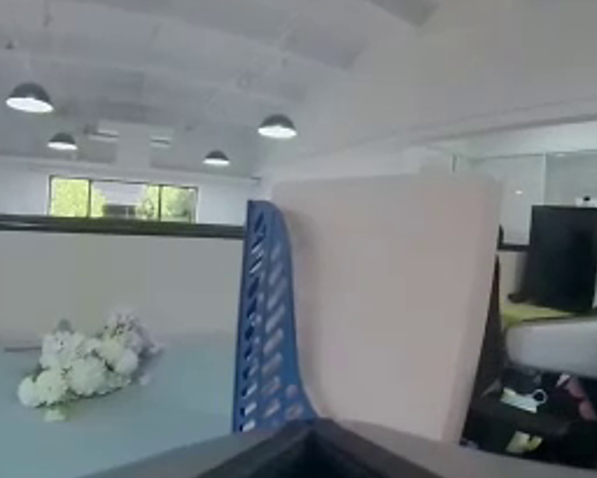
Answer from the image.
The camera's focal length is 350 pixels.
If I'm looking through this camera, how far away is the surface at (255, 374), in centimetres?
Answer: 35.5 centimetres.
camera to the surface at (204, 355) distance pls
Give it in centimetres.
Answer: 70.2 centimetres.
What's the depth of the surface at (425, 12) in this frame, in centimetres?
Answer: 349.2 centimetres.
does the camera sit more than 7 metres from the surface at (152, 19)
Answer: No.
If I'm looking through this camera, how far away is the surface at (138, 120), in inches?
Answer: 222.2 inches.
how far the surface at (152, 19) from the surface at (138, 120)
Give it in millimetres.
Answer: 2230 millimetres.
